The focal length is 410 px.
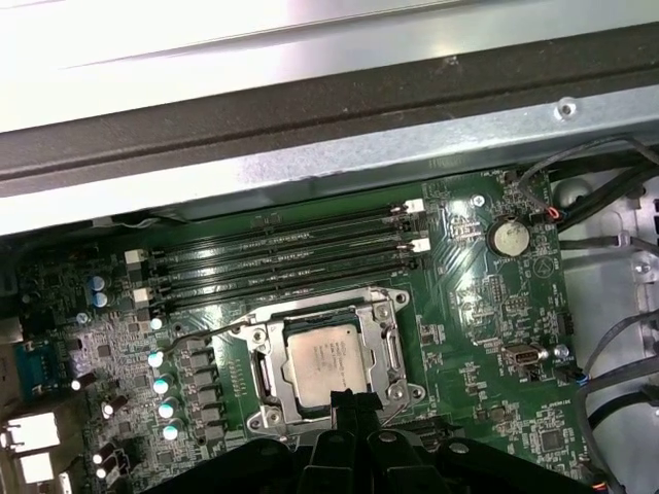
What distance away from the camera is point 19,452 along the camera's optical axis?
0.199 metres

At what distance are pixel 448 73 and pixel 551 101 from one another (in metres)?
0.022

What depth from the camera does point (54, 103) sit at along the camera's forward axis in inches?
9.47

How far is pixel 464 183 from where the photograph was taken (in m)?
0.230

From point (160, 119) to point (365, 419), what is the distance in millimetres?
104

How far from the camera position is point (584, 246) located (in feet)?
0.816

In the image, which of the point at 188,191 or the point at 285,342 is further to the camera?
the point at 285,342

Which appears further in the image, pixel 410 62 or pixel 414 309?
pixel 414 309

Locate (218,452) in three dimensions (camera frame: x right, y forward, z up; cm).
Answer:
(-6.4, 23.2, -11.5)

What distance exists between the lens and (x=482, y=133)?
0.080m

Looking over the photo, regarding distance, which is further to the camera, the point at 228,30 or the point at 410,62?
the point at 228,30

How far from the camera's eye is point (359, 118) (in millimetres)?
78

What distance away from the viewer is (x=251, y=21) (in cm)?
24.0

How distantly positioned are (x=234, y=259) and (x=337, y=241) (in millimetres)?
58

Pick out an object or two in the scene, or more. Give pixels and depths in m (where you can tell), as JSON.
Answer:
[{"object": "socket", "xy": [327, 362], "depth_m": 0.224}, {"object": "thin wire lever", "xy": [218, 331]}]

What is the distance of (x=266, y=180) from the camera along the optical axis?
7.8cm

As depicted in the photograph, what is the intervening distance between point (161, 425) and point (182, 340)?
0.171 ft

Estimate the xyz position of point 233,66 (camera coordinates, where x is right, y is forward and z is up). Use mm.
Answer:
(-58, 243, 112)
